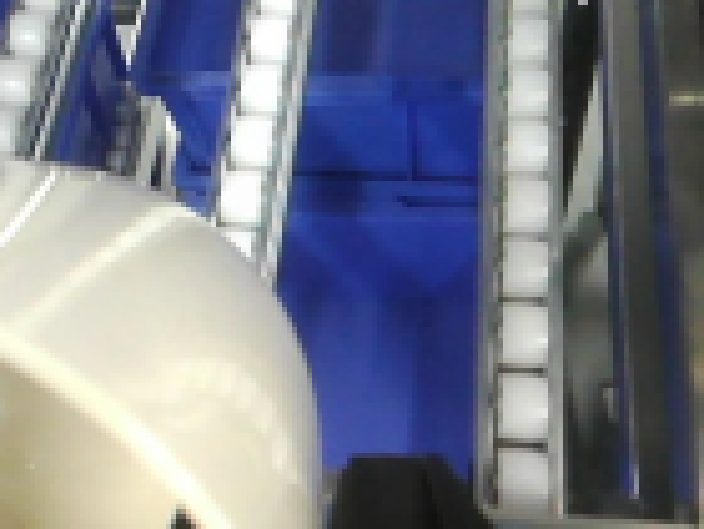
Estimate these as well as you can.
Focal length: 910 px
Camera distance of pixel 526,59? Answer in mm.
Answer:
503 mm
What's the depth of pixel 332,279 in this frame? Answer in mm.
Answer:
949 mm
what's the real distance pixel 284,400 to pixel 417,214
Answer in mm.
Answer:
771 mm
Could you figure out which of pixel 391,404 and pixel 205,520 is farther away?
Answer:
Pixel 391,404
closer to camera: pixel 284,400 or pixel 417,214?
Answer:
Pixel 284,400
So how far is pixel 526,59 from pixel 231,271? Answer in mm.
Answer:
415 mm
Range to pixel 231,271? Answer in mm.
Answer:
118 mm
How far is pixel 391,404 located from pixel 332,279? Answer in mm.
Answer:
143 mm
